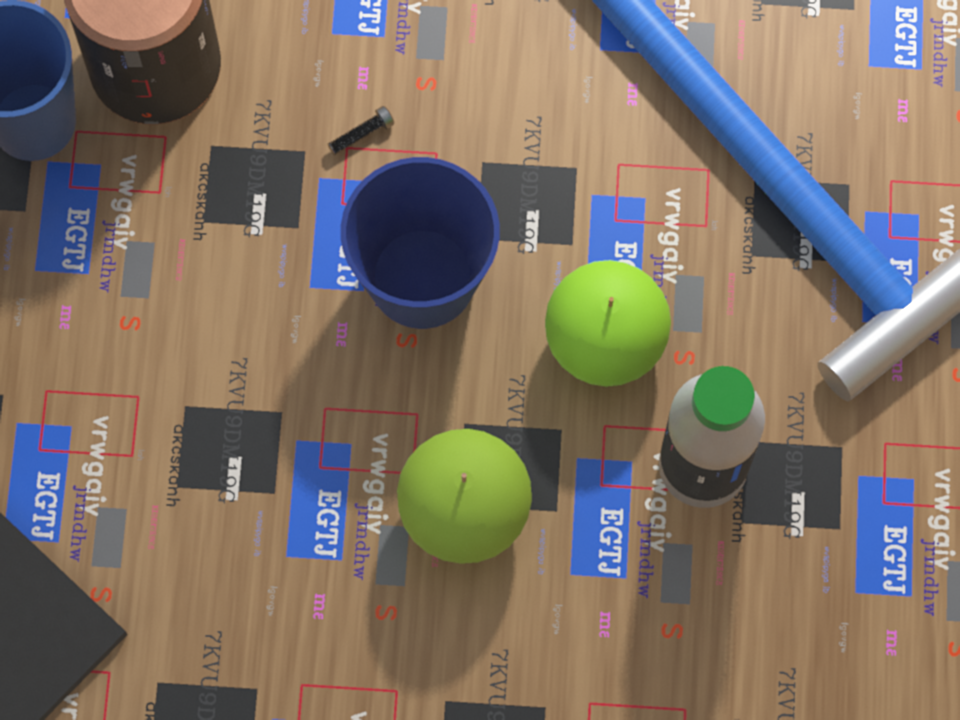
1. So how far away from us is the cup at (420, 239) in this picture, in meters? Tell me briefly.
Looking through the camera, the cup at (420, 239) is about 1.53 m away.
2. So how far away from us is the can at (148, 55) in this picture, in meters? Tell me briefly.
Looking through the camera, the can at (148, 55) is about 1.46 m away.
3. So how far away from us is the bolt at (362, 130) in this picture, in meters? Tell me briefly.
Looking through the camera, the bolt at (362, 130) is about 1.54 m away.
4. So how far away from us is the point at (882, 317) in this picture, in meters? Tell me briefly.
Looking through the camera, the point at (882, 317) is about 1.49 m away.
